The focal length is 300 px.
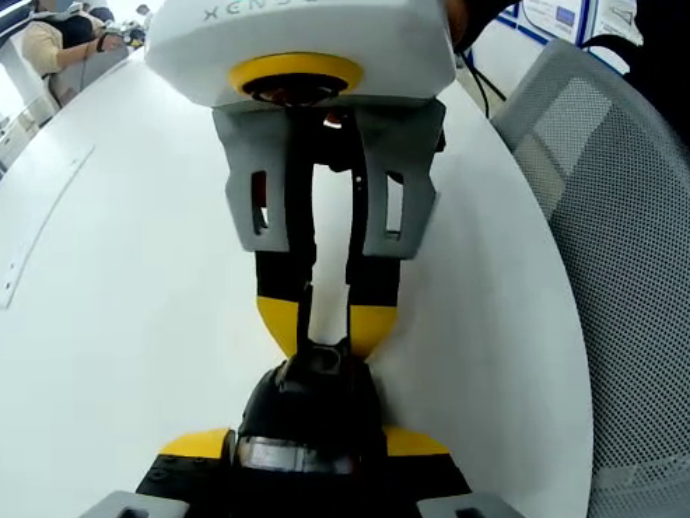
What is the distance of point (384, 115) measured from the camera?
0.326ft

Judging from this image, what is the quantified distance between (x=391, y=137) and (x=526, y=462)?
19.5cm

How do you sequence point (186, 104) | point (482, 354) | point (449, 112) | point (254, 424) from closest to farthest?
point (254, 424)
point (482, 354)
point (449, 112)
point (186, 104)

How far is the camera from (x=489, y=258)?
0.205 m

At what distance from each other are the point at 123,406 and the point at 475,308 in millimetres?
249

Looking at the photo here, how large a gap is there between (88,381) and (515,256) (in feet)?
1.131

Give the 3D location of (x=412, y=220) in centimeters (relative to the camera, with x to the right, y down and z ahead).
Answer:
(2.7, -1.6, 11.7)

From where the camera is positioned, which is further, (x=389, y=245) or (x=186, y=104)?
(x=186, y=104)

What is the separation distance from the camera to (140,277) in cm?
19.7

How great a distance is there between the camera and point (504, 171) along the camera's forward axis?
0.262 metres

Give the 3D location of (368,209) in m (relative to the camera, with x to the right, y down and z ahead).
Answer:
(0.010, -0.020, 0.117)

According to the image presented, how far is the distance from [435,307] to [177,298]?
17.9 centimetres

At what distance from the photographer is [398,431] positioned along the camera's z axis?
96mm

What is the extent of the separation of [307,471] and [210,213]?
22.0 cm

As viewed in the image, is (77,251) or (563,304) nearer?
(563,304)

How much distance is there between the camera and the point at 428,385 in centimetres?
15.7

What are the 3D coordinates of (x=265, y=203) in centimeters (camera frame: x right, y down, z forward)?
(-3.5, -2.5, 12.7)

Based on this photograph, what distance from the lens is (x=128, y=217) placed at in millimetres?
237

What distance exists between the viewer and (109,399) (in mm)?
142

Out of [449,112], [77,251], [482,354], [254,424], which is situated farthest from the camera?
[449,112]

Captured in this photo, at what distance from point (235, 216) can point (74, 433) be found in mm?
211

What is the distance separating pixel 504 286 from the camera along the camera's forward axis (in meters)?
0.193

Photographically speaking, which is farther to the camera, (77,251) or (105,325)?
(77,251)
